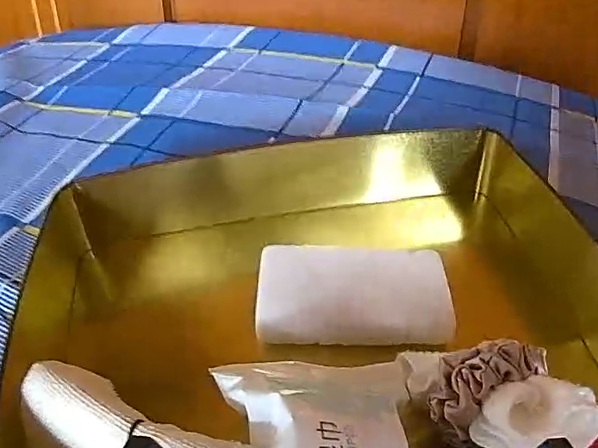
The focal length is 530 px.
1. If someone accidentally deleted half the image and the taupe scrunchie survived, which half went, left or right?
Left.
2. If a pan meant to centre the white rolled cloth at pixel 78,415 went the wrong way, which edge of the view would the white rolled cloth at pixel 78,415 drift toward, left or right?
Left.
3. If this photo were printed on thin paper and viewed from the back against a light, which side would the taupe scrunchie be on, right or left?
Left.
